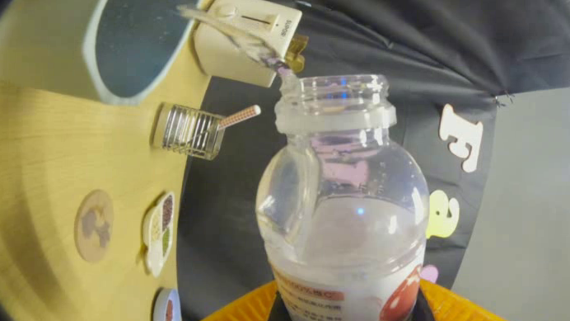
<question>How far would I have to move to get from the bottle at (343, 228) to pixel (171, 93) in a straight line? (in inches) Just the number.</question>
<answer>15.9</answer>
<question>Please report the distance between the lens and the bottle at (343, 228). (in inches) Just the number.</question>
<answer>3.1</answer>
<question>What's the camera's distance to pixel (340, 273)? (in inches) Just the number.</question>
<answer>3.0</answer>
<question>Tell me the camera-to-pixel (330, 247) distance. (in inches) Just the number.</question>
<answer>3.1</answer>
